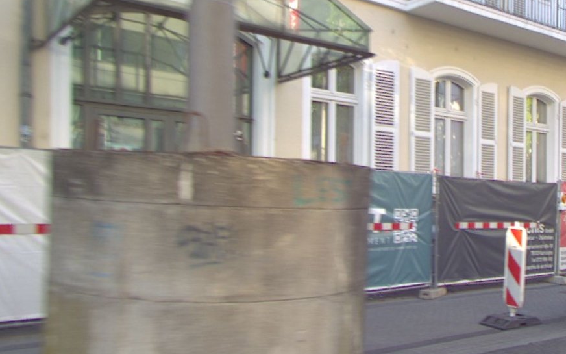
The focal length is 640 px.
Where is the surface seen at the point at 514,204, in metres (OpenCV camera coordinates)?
(4.28, 0.47, 11.41)

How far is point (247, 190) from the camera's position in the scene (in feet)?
12.2

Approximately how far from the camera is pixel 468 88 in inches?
482

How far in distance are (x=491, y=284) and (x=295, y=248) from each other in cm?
869

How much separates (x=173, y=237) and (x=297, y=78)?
22.0 ft

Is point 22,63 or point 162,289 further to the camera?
point 22,63

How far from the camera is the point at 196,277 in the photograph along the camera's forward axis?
3677mm

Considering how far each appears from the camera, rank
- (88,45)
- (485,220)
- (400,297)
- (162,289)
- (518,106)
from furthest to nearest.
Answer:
(518,106) > (485,220) > (400,297) > (88,45) > (162,289)

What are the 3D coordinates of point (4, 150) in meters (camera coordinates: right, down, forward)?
(-2.83, -0.25, 7.33)

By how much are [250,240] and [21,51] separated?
18.0 feet

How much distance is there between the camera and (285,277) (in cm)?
379

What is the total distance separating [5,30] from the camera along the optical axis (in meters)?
8.15

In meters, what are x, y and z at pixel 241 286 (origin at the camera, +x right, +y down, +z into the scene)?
(-0.22, 0.60, 3.70)

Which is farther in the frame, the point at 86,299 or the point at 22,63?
the point at 22,63

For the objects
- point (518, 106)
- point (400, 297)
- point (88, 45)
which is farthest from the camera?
point (518, 106)

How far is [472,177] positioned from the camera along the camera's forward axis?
35.5 ft

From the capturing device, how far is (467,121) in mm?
12256

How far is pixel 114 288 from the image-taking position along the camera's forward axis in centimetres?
378

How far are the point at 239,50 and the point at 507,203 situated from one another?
26.2ft

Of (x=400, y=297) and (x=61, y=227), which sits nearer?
(x=61, y=227)

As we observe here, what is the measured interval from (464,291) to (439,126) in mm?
3090

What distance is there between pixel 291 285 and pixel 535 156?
10978 mm

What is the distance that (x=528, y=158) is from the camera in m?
13.3
